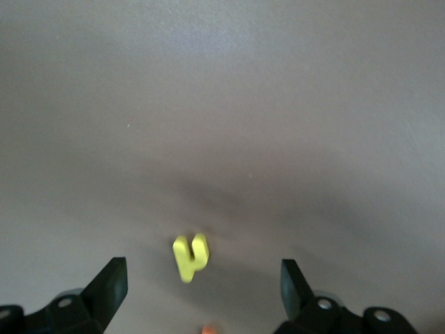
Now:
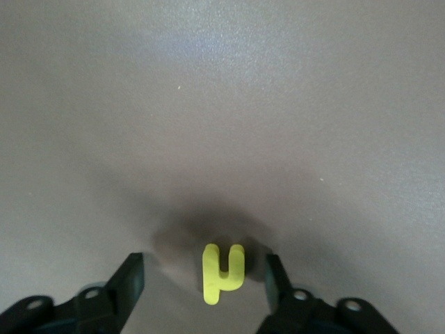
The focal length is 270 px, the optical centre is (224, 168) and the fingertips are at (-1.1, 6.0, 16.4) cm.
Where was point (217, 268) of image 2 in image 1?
[187, 254]
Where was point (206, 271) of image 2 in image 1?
[178, 256]
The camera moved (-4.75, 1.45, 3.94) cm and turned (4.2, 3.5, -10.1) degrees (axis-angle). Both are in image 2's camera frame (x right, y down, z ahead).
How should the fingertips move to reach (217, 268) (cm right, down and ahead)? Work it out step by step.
Match in image 1: (187, 254)
Lens distortion: small
With the camera's turn undone = (187, 254) rotated by (-4.2, -3.5, 10.1) degrees = (152, 268)
Shift in x = 152 - 217 = -65 px
Pixels from centre = 152 - 224 = -72 px
Depth = (focal length * move right - pixels from centre * move ahead) / shift = (270 * (-4.75) - (-72) * 3.94) / (-65) = (-1282.5 - (-283.68)) / (-65) = -998.82 / (-65) = 15.4 cm
Right of the camera = (x - centre x) * depth / focal length = (217 - 224) * 15.4 / 270 = -0.4 cm
Down from the camera = (y - centre y) * depth / focal length = (268 - 168) * 15.4 / 270 = 5.7 cm
From the fingertips = (right, down, depth) - fingertips = (-0.4, 5.7, 15.4) - (-1.1, 6.0, 16.4) = (0.7, -0.3, -1.0) cm
Between the fingers? yes
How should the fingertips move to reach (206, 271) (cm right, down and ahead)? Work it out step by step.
Match in image 1: (178, 256)
Lens distortion: small
With the camera's turn undone = (178, 256) rotated by (-4.2, -3.5, 10.1) degrees = (142, 268)
Shift in x = 142 - 206 = -64 px
Pixels from centre = 142 - 224 = -82 px
Depth = (focal length * move right - pixels from centre * move ahead) / shift = (270 * (-4.75) - (-82) * 3.94) / (-64) = (-1282.5 - (-323.08)) / (-64) = -959.42 / (-64) = 15.0 cm
Right of the camera = (x - centre x) * depth / focal length = (206 - 224) * 15.0 / 270 = -1.0 cm
Down from the camera = (y - centre y) * depth / focal length = (271 - 168) * 15.0 / 270 = 5.7 cm
From the fingertips = (right, down, depth) - fingertips = (-1.0, 5.7, 15.0) - (-1.1, 6.0, 16.4) = (0.1, -0.3, -1.4) cm
Between the fingers? yes
